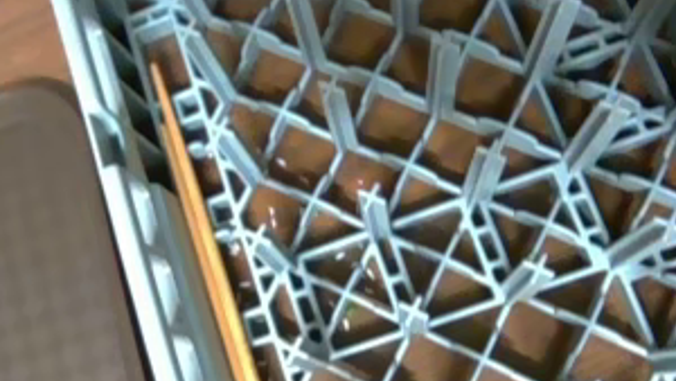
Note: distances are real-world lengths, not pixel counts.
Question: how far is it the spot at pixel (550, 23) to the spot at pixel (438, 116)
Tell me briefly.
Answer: About 3.1 in.

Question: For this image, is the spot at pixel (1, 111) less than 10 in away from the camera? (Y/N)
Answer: N

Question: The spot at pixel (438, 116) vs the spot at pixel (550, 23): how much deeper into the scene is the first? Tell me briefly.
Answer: Just about 2.2 in.

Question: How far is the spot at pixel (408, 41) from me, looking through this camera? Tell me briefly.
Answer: 16.7 in from the camera.

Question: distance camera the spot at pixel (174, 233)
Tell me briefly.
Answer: 14.6 in, roughly.

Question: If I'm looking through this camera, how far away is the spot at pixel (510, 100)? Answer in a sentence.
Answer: It's roughly 16.3 in from the lens.

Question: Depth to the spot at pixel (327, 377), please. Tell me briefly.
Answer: Somewhere near 15.1 in.

